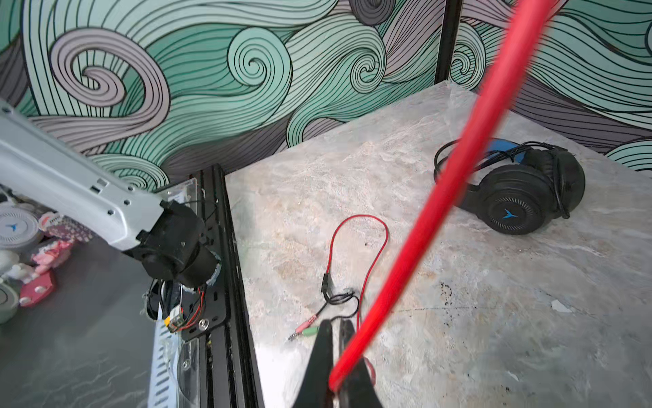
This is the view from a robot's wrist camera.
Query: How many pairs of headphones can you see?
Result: One pair
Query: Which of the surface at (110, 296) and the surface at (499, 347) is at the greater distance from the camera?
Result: the surface at (110, 296)
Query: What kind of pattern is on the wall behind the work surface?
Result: Swirls and wavy lines
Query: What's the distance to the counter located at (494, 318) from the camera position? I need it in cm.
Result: roughly 31.0 centimeters
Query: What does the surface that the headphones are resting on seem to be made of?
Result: Marble or similar stone
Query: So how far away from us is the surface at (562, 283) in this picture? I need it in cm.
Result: roughly 32.2 centimeters
